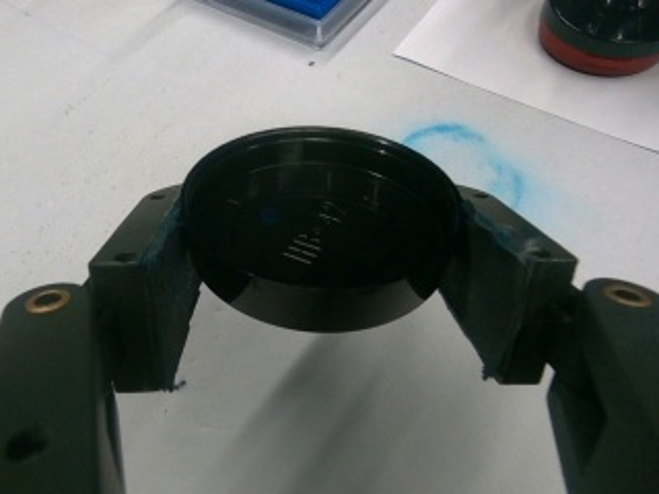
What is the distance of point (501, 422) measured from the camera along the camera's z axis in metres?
0.127

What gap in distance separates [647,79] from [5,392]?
0.230m

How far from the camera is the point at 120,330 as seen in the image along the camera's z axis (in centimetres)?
7.3

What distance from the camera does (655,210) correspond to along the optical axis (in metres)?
0.158

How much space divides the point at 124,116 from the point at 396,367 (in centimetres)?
15.4

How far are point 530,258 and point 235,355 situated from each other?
3.66 inches

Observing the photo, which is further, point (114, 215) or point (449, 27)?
point (449, 27)

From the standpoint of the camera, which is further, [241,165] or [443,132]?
[443,132]

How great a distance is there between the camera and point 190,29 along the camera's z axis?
21.7 cm

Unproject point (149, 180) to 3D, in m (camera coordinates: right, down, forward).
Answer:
(-0.072, -0.027, 0.172)

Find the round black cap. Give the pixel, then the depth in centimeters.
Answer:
(320,239), 10.4 centimeters

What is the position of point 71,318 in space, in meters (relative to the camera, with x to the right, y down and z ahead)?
(-0.040, 0.011, 0.065)

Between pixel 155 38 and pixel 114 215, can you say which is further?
pixel 155 38

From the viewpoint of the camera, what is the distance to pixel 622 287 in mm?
77

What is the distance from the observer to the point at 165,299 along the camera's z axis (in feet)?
0.257

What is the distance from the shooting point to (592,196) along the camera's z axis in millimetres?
162

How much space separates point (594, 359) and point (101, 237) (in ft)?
0.506

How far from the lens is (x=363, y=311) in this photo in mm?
84
